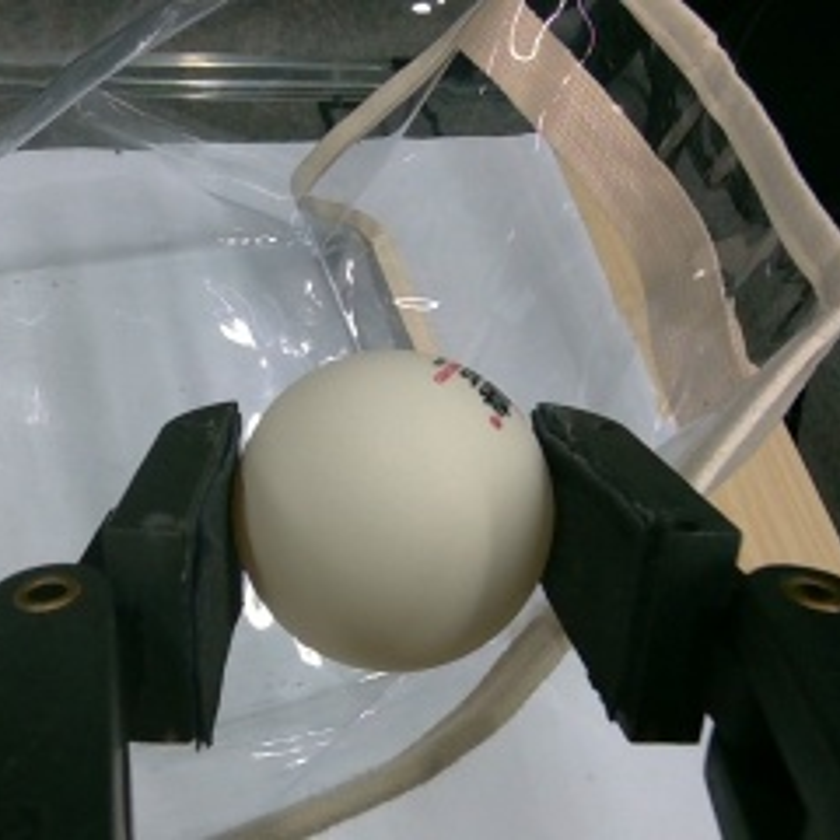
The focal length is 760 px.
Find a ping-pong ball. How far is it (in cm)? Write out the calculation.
Pixel: (393, 484)
Endpoints: (393, 351), (393, 670)
Size in the image = 670 - 351 = 319 px
Actual size ≈ 3.8 cm
Depth = focal length * actual size / size in the image = 760 * 3.8 / 319 = 9.1 cm
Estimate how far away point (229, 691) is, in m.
0.286
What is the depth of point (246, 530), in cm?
9.0
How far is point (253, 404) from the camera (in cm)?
33.4
